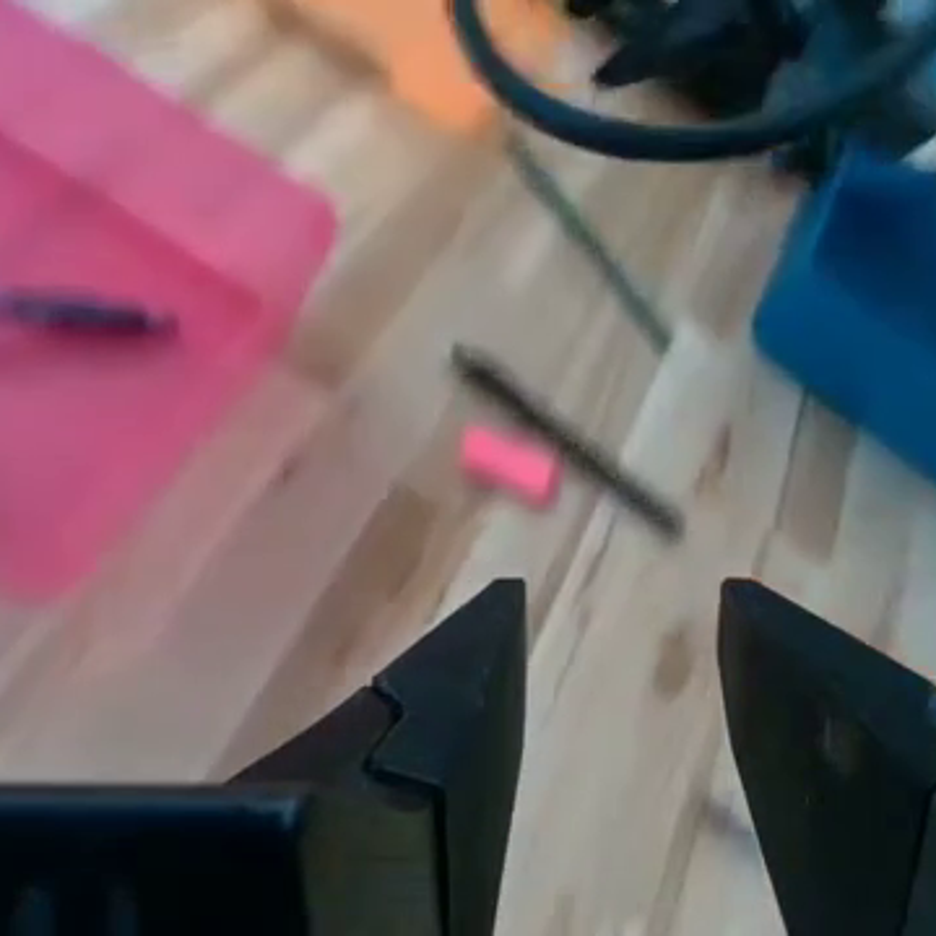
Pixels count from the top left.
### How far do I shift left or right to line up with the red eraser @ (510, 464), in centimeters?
Lining my fingers up with the red eraser @ (510, 464) takes a sideways move of 3.4 centimeters to the left.

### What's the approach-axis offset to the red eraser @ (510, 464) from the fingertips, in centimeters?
In the gripper's forward direction, the gap from the tips to the red eraser @ (510, 464) measures 28.0 centimeters.

